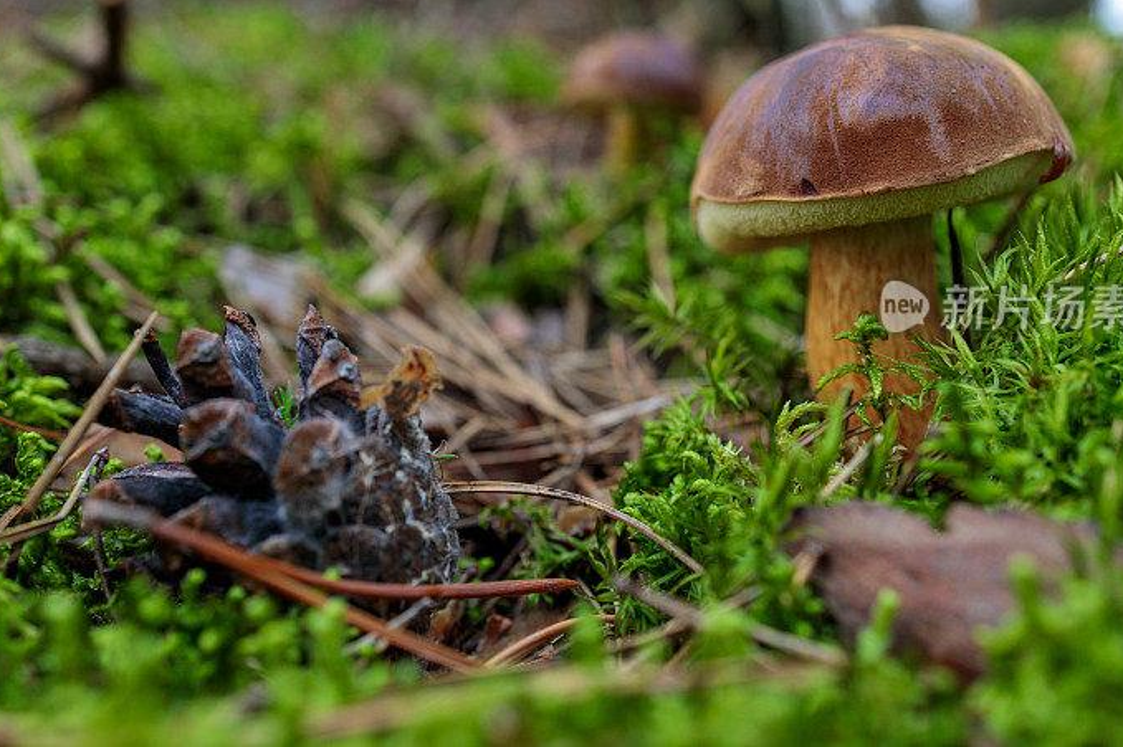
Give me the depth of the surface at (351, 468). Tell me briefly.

About 13.5 centimeters from the camera.

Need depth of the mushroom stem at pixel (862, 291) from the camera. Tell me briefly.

Roughly 18.6 centimeters.

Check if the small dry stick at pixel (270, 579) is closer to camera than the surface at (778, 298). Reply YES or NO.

YES

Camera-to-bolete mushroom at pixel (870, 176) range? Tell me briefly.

Looks like 15.2 centimeters.

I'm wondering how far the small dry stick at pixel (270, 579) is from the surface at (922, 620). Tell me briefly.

About 8.1 centimeters apart.

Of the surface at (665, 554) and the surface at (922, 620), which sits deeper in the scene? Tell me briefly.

The more distant is the surface at (665, 554).

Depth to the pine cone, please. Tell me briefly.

It's 13.0 centimeters away.

